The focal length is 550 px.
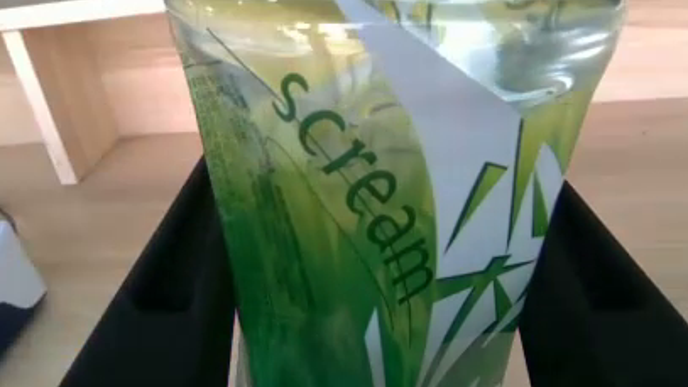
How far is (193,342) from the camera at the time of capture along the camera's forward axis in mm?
76

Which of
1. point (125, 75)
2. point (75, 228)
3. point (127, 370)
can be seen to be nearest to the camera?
point (127, 370)

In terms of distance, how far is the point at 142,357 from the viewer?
2.91 inches

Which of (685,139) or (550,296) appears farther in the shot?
(685,139)

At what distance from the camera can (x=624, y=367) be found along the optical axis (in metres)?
0.07

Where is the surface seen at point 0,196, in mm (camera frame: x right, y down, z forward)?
(-346, 4, 547)

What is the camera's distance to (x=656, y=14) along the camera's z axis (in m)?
0.51

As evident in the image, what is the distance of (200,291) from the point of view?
84mm

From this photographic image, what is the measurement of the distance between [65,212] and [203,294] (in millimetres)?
492

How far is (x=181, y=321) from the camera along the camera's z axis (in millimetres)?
79

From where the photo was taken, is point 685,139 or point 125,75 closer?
point 685,139

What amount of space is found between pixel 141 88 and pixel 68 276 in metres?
0.25

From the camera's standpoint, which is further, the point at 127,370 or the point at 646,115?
the point at 646,115

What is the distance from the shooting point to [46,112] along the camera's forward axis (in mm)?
519

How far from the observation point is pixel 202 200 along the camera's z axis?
0.333 feet

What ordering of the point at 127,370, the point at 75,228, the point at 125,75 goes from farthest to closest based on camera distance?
1. the point at 125,75
2. the point at 75,228
3. the point at 127,370

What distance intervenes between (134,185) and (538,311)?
507 mm

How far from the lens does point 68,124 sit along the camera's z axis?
0.55m

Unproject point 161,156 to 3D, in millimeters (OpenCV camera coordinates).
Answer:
(-194, -39, 584)

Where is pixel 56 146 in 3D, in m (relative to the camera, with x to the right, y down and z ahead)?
(-0.285, -0.047, 0.538)

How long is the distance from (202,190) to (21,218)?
1.618ft

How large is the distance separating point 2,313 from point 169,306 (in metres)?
0.34

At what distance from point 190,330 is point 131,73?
1.906 feet
